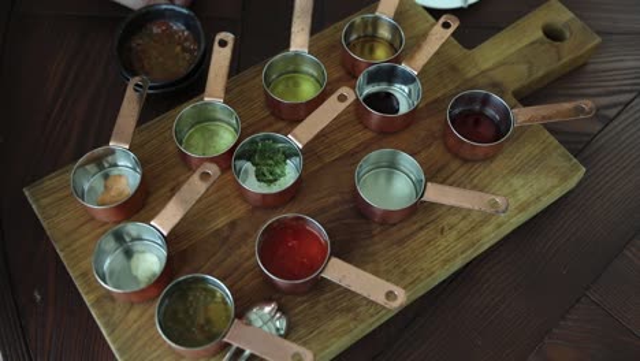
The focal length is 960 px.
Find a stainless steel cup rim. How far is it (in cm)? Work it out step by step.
Location: (194, 279)
Opposite edges: (159, 332), (226, 286)
Apparent size = √((226 - 159)² + (332 - 286)²) = 81 px
Real size ≈ 5.7 cm
Distance from the camera = focal length · real size / apparent size = 960 · 5.7 / 81 = 67.6 cm
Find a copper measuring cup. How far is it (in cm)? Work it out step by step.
Location: (408, 189)
Opposite edges: (356, 179), (508, 205)
Apparent size = √((508 - 356)² + (205 - 179)²) = 154 px
Real size ≈ 11.9 cm
Distance from the camera = focal length · real size / apparent size = 960 · 11.9 / 154 = 74.2 cm
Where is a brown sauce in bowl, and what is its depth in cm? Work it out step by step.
Location: (162, 51)
Opposite edges: (126, 55), (197, 47)
Apparent size = √((197 - 126)² + (55 - 47)²) = 71 px
Real size ≈ 6.0 cm
Distance from the camera = focal length · real size / apparent size = 960 · 6.0 / 71 = 81.1 cm
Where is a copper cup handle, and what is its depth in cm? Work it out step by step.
Location: (554, 112)
Opposite edges: (513, 116), (595, 107)
Apparent size = √((595 - 513)² + (116 - 107)²) = 82 px
Real size ≈ 6.3 cm
Distance from the camera = focal length · real size / apparent size = 960 · 6.3 / 82 = 73.8 cm
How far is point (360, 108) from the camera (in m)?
0.757
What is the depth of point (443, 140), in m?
0.760
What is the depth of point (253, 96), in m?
0.776
